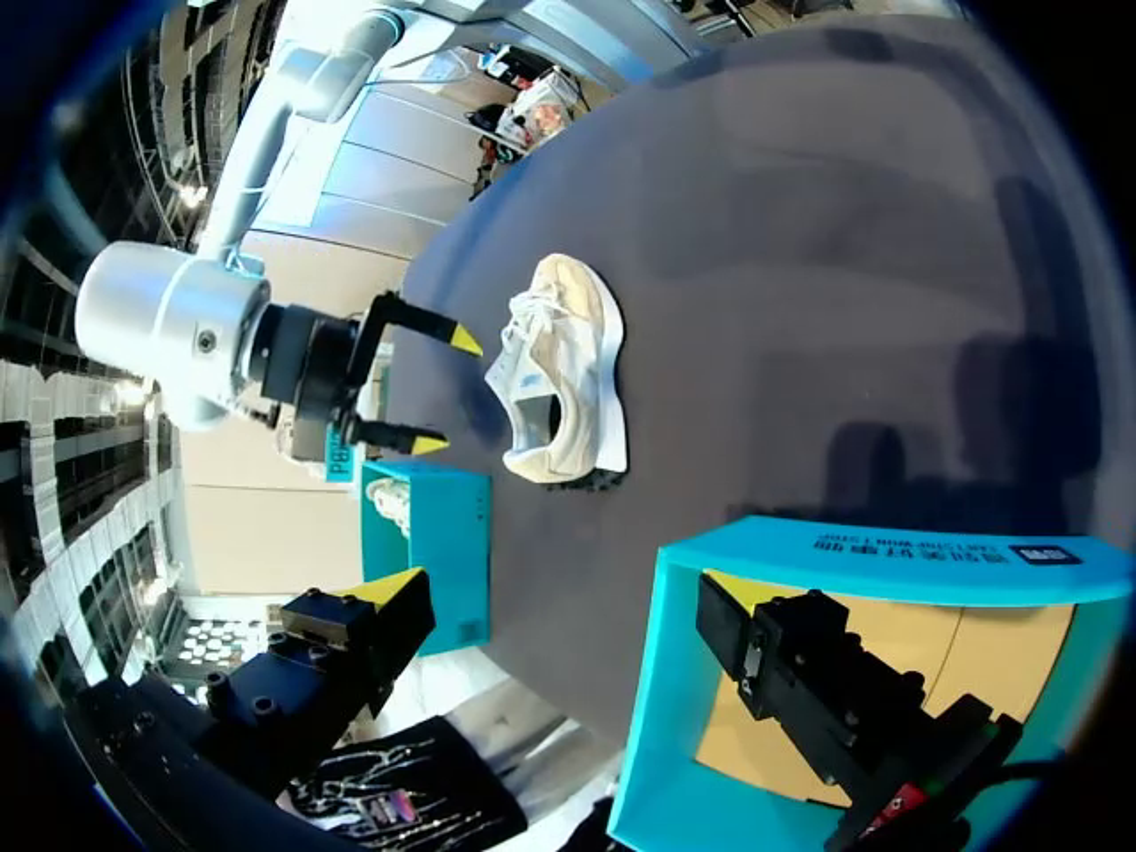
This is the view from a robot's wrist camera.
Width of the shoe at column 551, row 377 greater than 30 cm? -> No.
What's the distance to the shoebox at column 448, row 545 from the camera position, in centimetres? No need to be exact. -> 54 cm.
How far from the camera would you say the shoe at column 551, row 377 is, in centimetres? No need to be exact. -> 35 cm.
